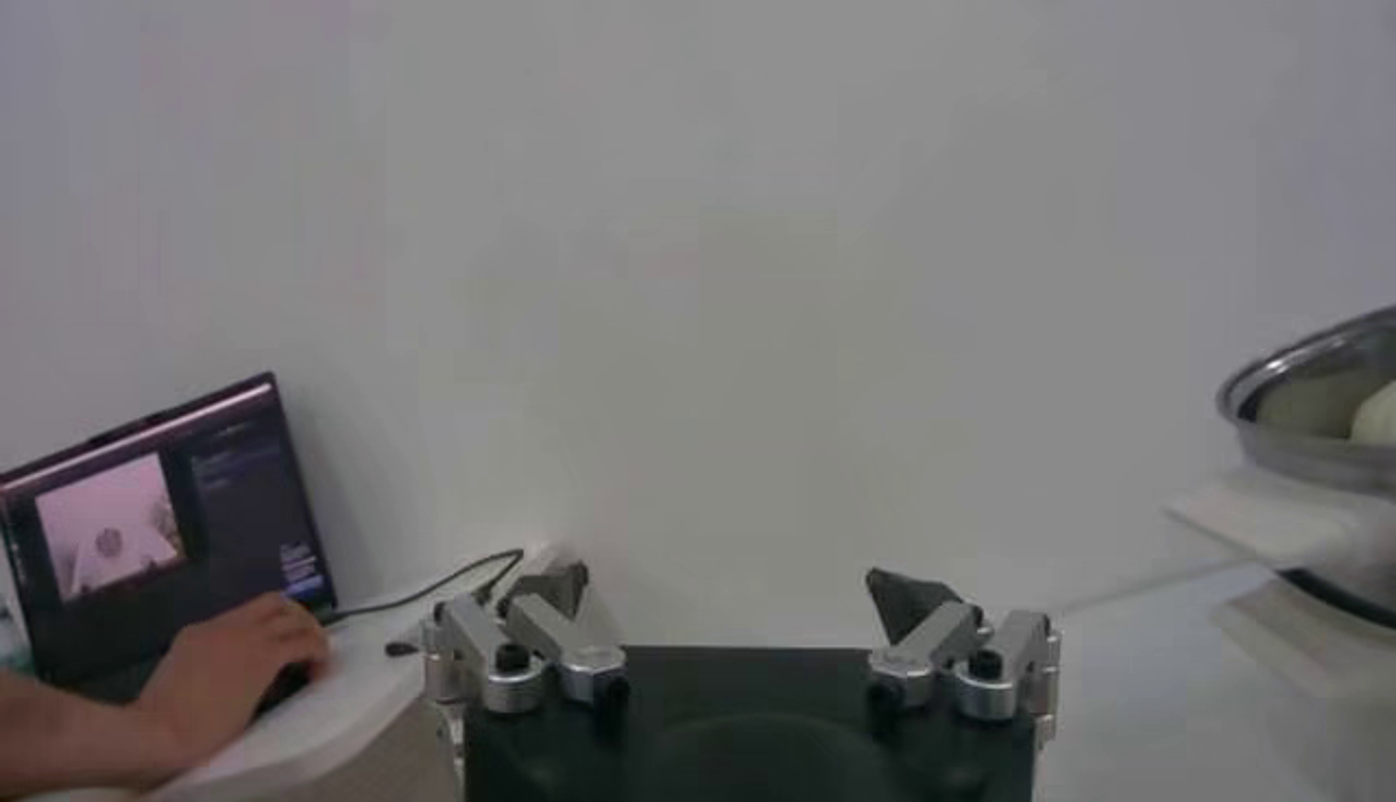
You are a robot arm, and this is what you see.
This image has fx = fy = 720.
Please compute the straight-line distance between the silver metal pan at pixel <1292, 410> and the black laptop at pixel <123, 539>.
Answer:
My estimate is 994 mm.
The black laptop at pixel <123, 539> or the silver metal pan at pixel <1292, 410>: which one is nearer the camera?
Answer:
The silver metal pan, it seems.
